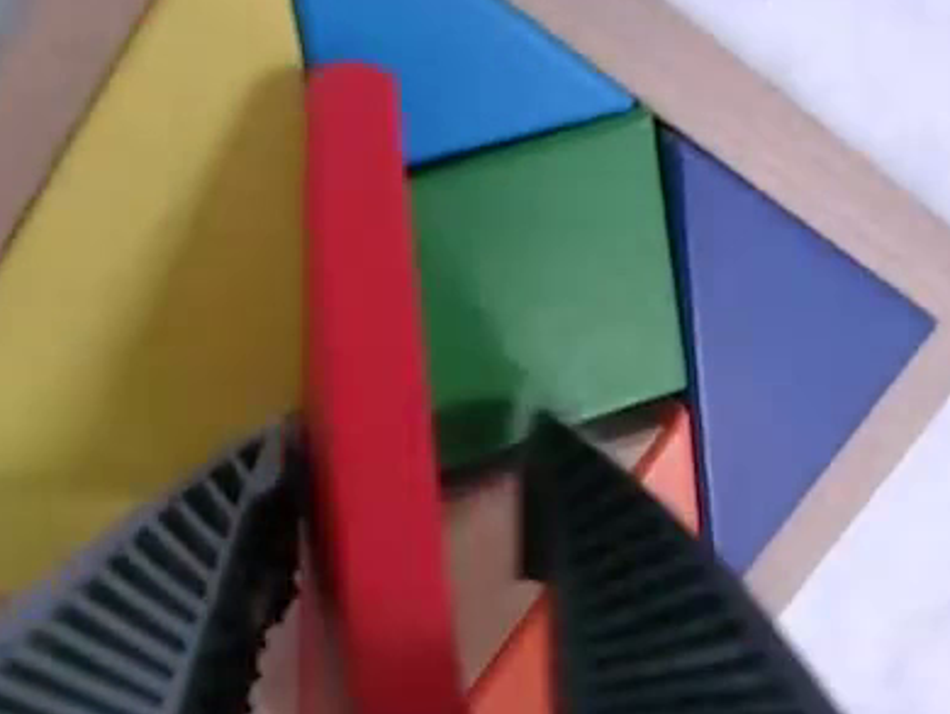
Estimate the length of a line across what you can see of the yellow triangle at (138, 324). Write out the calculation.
True span: about 3.6 cm
Endpoints: (9, 248), (284, 410)
Span in pixels = sqrt((284 - 9)^2 + (410 - 248)^2) = 319 px
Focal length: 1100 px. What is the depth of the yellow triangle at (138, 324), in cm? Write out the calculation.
Depth = focal length * true span / span in pixels = 1100 * 3.6 / 319 = 12.4 cm
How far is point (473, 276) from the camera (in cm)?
12.5
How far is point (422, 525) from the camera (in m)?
0.097
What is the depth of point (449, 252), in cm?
12.3
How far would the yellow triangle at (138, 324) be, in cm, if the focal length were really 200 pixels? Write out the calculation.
Depth = focal length * true span / span in pixels = 200 * 3.6 / 319 = 2.3 cm
